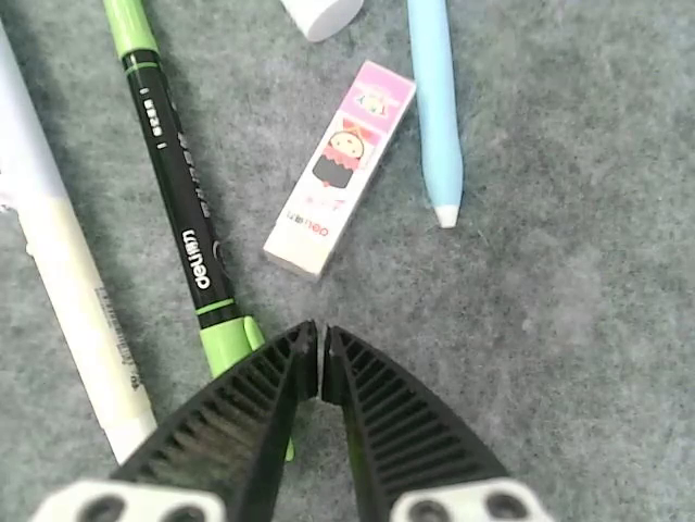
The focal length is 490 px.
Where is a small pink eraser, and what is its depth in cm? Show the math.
Pixel: (317, 212)
Opposite edges: (288, 267), (390, 71)
Apparent size = √((390 − 288)² + (267 − 71)²) = 221 px
Physical size ≈ 5.9 cm
Distance from the camera = focal length × physical size ÷ apparent size = 490 × 5.9 ÷ 221 = 13.1 cm
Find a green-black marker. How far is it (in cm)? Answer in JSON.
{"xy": [230, 334], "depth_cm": 12.4}
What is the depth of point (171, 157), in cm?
12.6
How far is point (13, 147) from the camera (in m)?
0.117
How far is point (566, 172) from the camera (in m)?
0.151
